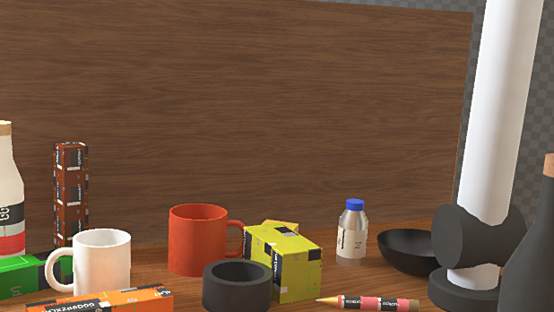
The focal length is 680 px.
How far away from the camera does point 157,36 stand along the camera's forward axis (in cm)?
117.3

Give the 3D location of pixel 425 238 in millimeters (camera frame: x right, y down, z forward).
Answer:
(262, 147, 1197)

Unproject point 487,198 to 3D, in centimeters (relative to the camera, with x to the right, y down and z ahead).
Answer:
(29.7, 6.0, 95.3)

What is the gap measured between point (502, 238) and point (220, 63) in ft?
1.890

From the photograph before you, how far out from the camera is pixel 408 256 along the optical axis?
3.526 ft

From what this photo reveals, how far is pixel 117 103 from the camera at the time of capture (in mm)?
1170

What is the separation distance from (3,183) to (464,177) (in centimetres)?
66.1

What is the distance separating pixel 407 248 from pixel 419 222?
0.746 feet

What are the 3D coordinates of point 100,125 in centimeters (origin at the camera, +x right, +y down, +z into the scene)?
(-30.0, -5.3, 116.6)

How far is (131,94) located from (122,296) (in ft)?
1.346

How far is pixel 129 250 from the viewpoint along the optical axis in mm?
949

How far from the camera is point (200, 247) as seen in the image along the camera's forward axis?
1.053m

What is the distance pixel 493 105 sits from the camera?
3.027ft

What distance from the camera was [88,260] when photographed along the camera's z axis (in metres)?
0.914

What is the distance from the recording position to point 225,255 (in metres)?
1.100

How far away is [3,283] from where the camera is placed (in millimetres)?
943
